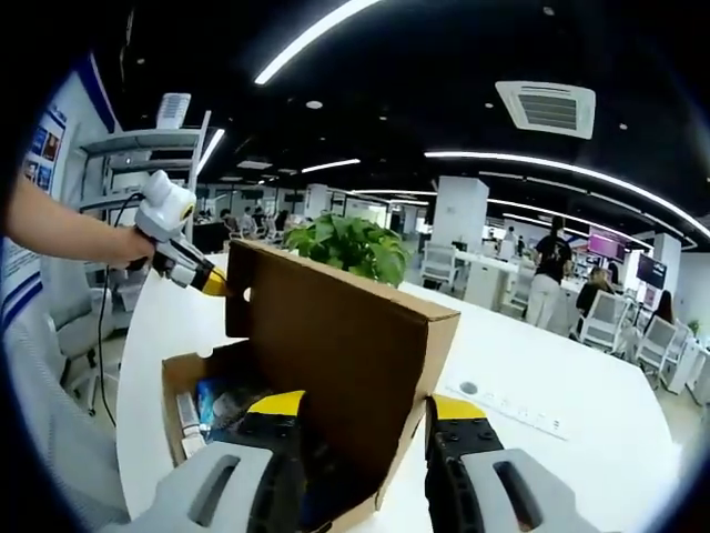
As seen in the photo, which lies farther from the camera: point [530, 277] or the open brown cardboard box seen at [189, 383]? point [530, 277]
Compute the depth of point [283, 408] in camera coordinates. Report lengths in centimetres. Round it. 9 cm.
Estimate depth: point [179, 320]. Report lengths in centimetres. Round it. Somewhere near 50 cm.
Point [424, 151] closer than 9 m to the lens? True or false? True
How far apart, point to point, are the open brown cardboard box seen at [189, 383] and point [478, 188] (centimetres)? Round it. Around 607 cm, point to point.
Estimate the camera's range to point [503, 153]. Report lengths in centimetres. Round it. 289 cm, roughly.
